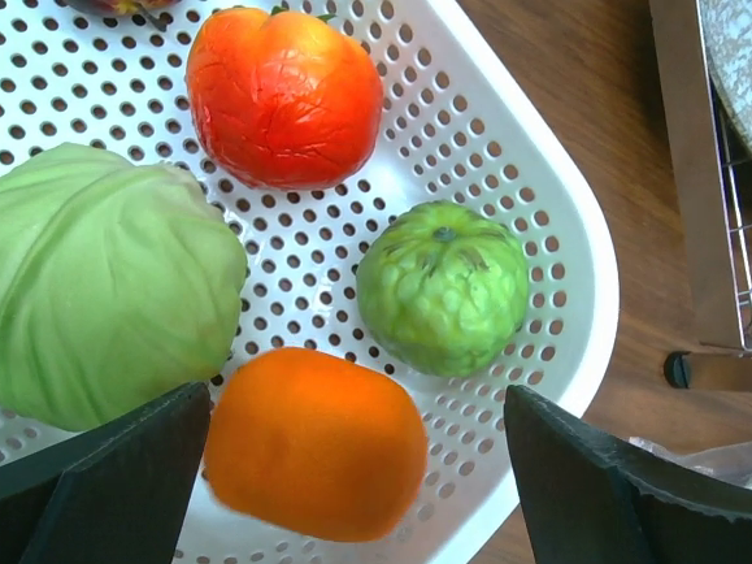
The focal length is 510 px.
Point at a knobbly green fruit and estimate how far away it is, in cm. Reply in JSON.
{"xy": [443, 287], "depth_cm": 18.6}
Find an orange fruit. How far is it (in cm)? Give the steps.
Position in the image: (317, 443)
Edges: (288, 529), (348, 361)
Size in the image = sqrt((348 - 288)^2 + (529 - 361)^2) = 178 px
Actual size ≈ 5.9 cm
Depth = focal length * actual size / size in the image = 510 * 5.9 / 178 = 16.9 cm
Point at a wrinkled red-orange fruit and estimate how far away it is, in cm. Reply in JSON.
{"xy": [286, 98], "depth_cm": 17.3}
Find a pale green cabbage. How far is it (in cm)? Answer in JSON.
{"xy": [91, 278], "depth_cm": 14.4}
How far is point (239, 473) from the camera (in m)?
0.165
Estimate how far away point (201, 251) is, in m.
0.164
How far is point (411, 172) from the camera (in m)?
0.253
